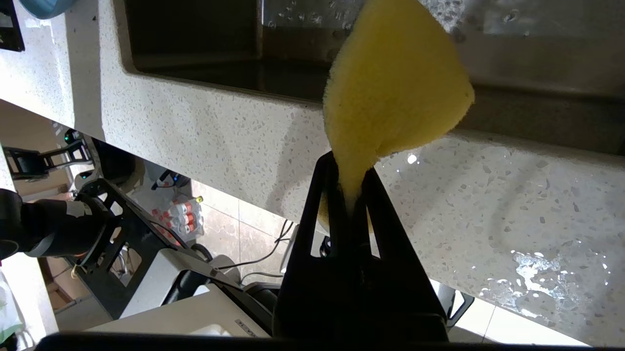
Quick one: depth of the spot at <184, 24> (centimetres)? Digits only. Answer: 40.0
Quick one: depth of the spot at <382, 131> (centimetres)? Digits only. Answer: 10.3
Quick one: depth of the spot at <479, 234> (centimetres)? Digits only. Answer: 19.0
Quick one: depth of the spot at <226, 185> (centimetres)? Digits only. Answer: 31.2
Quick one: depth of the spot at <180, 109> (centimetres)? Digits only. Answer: 31.9
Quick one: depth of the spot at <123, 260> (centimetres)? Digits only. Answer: 51.0
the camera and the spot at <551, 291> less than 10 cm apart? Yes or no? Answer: No
